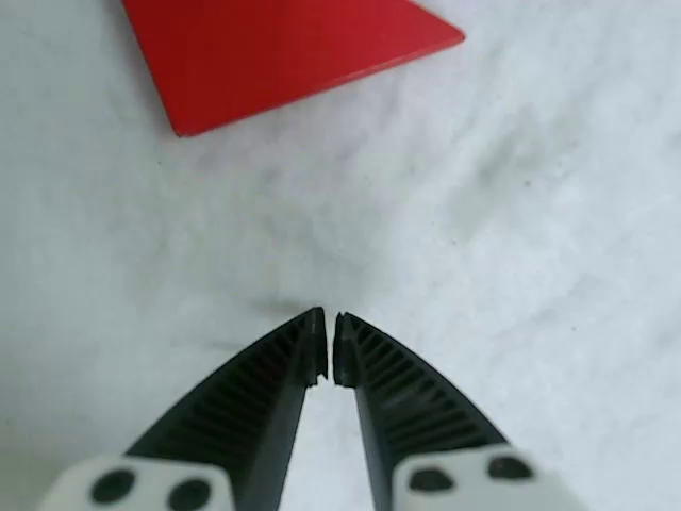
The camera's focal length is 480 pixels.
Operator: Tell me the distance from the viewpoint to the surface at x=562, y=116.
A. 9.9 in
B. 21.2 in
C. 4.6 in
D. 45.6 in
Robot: C
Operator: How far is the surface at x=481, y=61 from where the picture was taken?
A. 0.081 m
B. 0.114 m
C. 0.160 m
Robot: B
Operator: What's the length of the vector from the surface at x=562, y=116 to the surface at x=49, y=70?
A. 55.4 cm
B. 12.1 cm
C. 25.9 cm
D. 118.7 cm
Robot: B
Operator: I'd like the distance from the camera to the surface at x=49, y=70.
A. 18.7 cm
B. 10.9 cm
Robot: B
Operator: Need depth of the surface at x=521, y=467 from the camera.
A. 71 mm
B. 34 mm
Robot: A
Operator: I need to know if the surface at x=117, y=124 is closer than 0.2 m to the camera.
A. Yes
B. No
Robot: A
